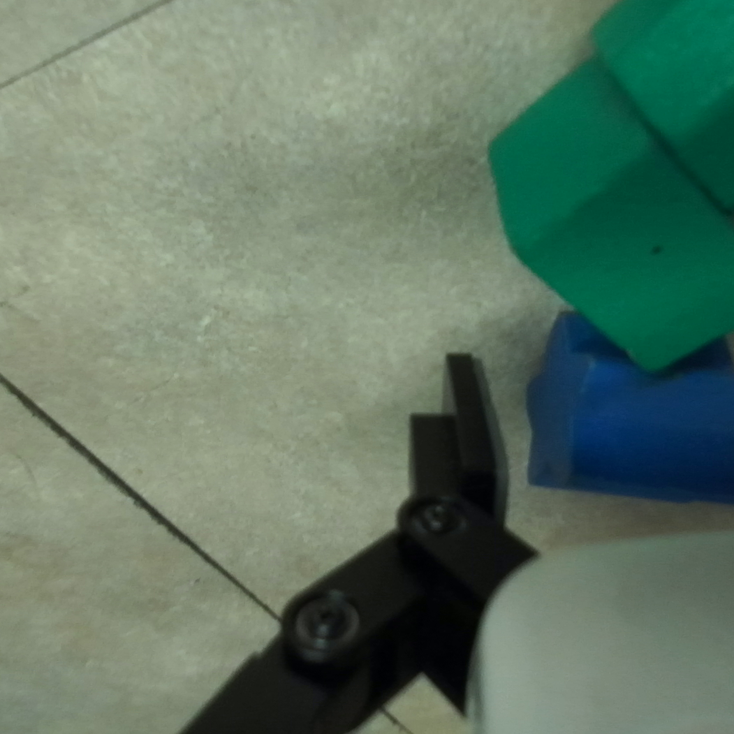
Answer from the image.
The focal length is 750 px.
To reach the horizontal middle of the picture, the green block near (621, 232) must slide left.
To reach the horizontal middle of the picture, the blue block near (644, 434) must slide left.
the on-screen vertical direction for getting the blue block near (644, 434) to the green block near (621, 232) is up
